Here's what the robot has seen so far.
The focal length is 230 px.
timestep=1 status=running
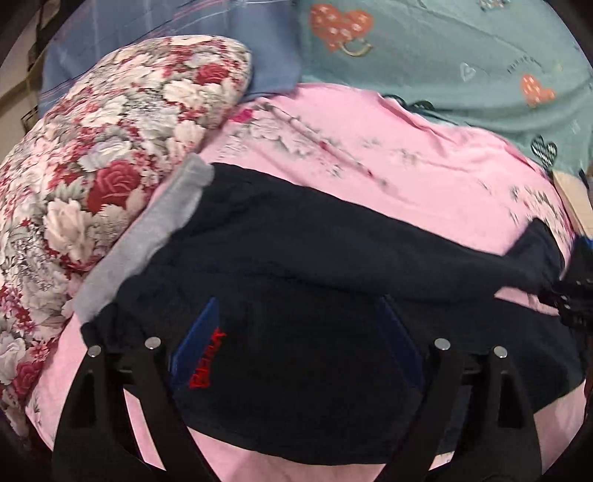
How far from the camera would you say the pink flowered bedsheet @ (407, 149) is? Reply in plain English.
The distance from the camera to the pink flowered bedsheet @ (407, 149) is 35.5 centimetres.
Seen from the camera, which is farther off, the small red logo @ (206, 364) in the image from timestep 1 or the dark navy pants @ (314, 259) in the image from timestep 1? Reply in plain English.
Of the two, the small red logo @ (206, 364) in the image from timestep 1 and the dark navy pants @ (314, 259) in the image from timestep 1, the farther is the dark navy pants.
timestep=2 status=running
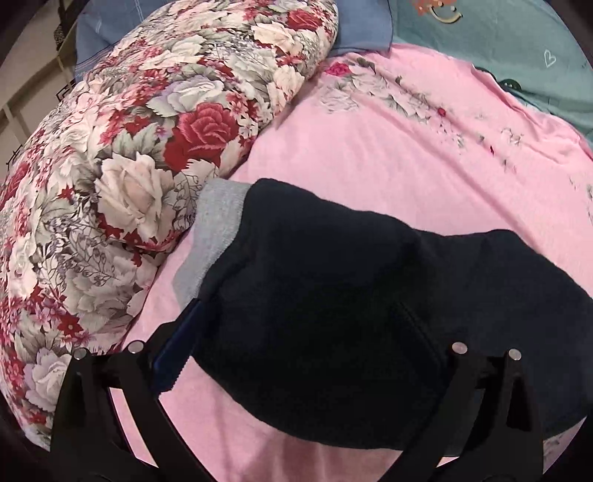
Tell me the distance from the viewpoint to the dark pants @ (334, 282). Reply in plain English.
Relative to the camera, the dark pants @ (334, 282) sit at a depth of 11.1 centimetres.
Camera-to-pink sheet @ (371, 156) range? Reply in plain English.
From where the picture was taken, the pink sheet @ (371, 156) is about 22.2 centimetres away.
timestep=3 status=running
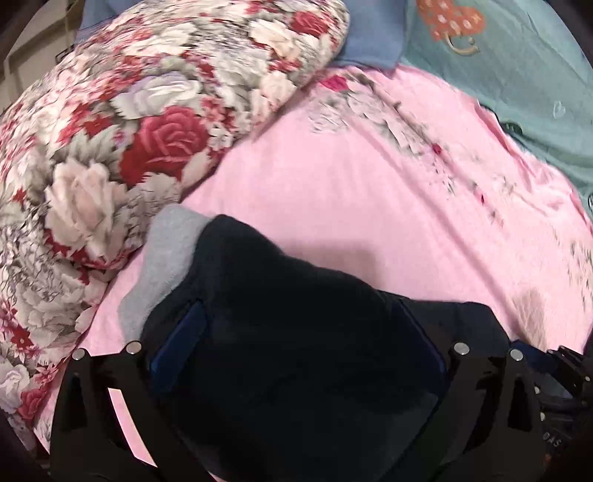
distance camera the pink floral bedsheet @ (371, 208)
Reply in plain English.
Relative to the camera, the pink floral bedsheet @ (371, 208) sits at a depth of 20.3 centimetres.
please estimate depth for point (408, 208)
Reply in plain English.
The camera sees point (408, 208) at a depth of 20.6 centimetres.
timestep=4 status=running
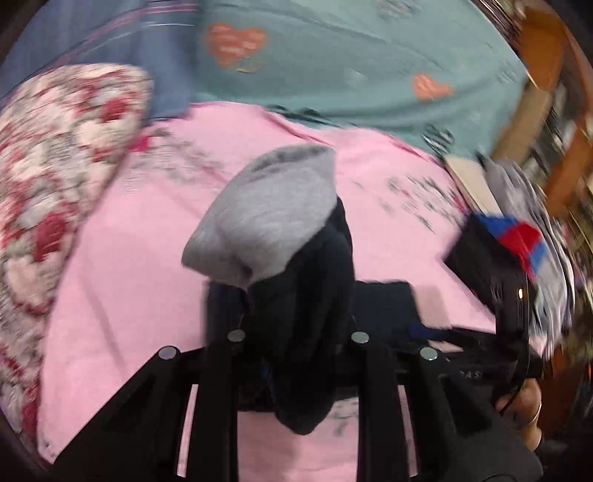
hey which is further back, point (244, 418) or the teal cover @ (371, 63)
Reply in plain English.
Between point (244, 418) and the teal cover @ (371, 63), the one lying at greater depth is the teal cover @ (371, 63).
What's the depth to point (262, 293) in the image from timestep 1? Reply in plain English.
Point (262, 293) in the image from timestep 1 lies at roughly 17.8 centimetres from the camera.
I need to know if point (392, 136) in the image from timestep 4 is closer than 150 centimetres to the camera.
Yep
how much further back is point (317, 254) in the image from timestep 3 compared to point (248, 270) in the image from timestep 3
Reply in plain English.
Relative to point (248, 270) in the image from timestep 3, point (317, 254) in the image from timestep 3 is further back by 6.5 centimetres.
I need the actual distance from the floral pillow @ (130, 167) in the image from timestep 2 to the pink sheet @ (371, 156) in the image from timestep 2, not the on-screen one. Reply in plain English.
The vector from the floral pillow @ (130, 167) in the image from timestep 2 to the pink sheet @ (371, 156) in the image from timestep 2 has a length of 22.6 centimetres.
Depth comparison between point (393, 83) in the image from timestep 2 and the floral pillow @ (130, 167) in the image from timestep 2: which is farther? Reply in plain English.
Of point (393, 83) in the image from timestep 2 and the floral pillow @ (130, 167) in the image from timestep 2, the more distant from the viewpoint is point (393, 83) in the image from timestep 2.
